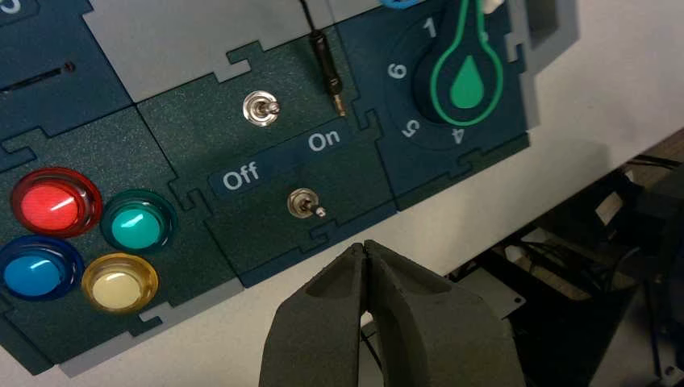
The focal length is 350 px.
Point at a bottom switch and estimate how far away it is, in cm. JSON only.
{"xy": [306, 202], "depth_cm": 19.0}
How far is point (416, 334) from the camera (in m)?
0.07
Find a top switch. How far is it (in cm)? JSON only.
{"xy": [261, 108], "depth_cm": 17.0}
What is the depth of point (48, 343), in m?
0.17
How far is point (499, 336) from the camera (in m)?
0.07
